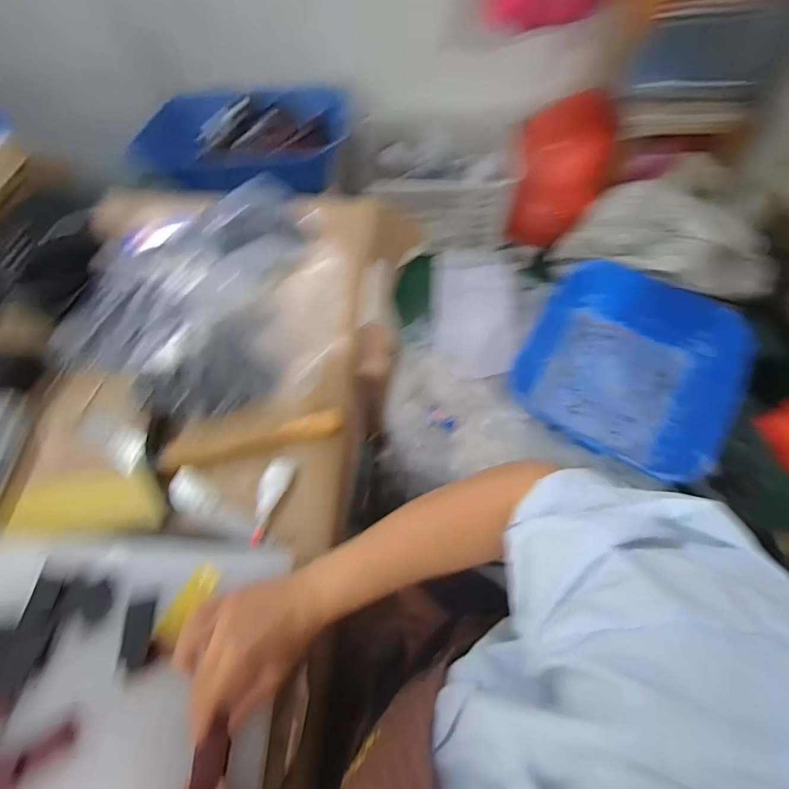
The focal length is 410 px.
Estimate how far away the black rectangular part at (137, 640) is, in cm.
37.2
